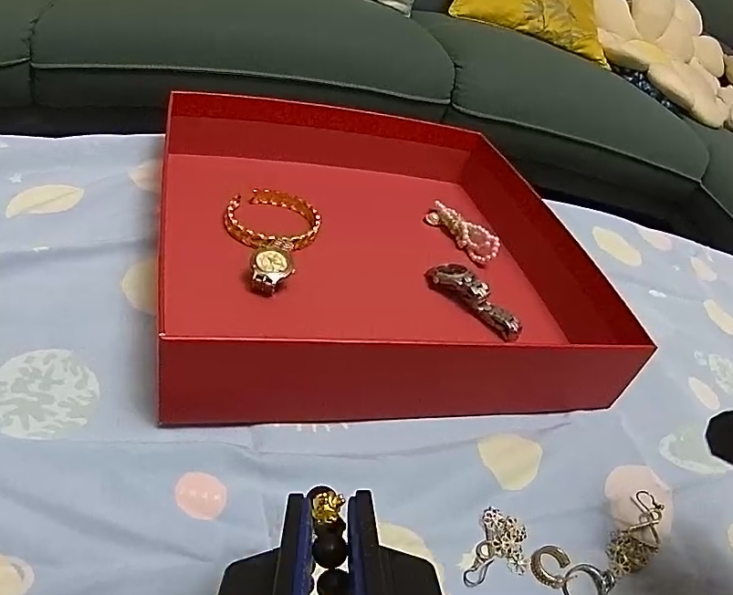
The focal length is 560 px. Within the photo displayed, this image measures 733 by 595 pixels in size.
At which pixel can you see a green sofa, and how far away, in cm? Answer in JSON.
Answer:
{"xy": [241, 35], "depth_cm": 81.0}

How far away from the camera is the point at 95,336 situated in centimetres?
23.6

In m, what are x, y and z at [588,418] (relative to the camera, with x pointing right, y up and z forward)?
(0.120, -0.062, 0.282)

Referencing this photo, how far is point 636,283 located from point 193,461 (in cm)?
37.0

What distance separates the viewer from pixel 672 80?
1.234 meters

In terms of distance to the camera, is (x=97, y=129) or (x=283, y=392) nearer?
(x=283, y=392)

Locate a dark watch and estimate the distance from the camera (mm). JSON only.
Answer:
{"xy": [474, 299], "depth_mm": 321}

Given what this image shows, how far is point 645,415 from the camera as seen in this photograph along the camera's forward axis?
0.300 meters

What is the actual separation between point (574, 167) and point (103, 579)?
1086 mm

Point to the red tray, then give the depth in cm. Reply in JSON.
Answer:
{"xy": [387, 391], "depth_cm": 22.9}

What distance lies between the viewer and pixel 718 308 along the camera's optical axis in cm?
44.9

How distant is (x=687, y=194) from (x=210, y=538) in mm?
1308

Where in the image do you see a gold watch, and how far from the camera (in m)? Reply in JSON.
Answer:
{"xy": [273, 240], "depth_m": 0.314}

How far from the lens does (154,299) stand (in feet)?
0.862

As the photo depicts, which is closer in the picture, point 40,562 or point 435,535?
point 40,562

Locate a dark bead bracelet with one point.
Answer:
[329,582]

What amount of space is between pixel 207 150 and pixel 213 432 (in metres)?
0.235

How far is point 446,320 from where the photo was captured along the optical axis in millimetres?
314

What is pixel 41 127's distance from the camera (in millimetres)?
805

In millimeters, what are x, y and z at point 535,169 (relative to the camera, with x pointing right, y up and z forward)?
(328, 255, 1053)

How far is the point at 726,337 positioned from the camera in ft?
1.351

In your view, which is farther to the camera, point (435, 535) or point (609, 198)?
point (609, 198)
